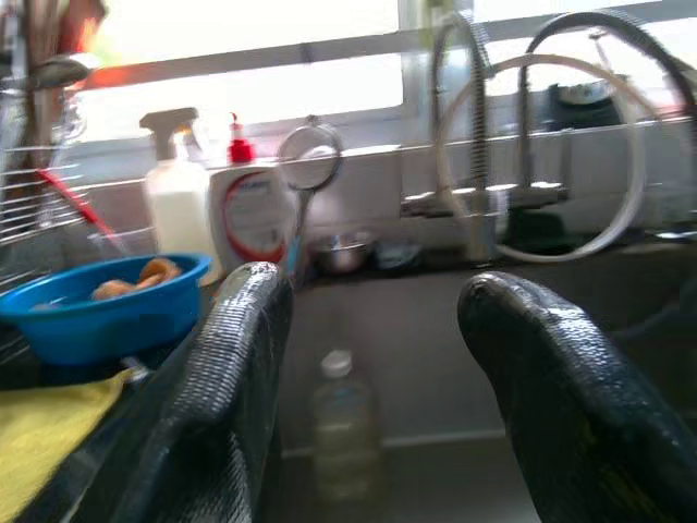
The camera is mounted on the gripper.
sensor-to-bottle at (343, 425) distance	46.3cm
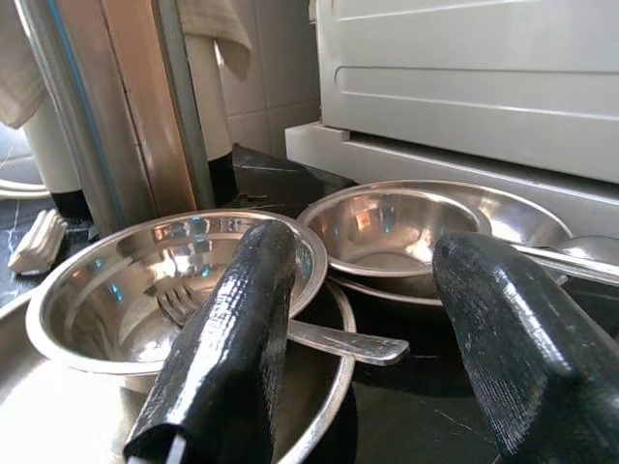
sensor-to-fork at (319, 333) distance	15.3cm
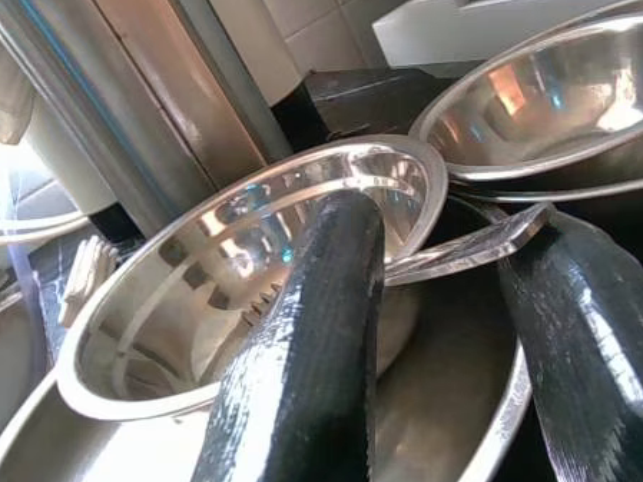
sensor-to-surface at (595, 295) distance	6.6cm
